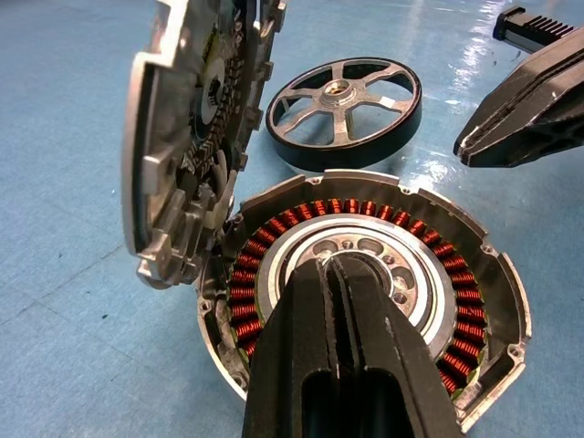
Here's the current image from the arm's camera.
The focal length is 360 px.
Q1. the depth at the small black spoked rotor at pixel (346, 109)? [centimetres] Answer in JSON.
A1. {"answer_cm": 18.2}

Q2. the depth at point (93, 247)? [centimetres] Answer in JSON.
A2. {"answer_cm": 15.4}

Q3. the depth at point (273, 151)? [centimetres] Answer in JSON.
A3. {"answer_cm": 20.3}

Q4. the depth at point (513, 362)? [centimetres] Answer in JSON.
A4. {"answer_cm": 9.1}

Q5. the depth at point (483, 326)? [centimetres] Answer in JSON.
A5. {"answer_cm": 10.5}

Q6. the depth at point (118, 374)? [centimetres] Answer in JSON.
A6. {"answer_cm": 11.9}

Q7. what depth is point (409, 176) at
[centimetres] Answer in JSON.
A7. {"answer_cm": 19.2}

